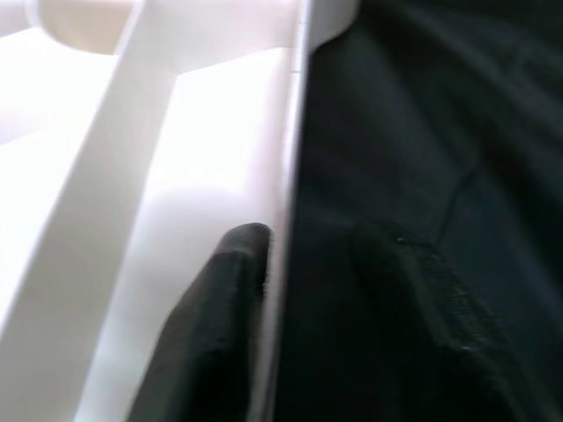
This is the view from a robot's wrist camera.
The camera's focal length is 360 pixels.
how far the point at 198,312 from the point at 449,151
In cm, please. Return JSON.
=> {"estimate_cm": 11.1}
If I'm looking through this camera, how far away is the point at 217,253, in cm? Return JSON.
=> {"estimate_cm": 7.7}
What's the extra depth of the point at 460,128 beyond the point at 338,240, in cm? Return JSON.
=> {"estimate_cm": 2.3}
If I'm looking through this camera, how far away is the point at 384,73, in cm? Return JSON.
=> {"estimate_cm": 15.6}
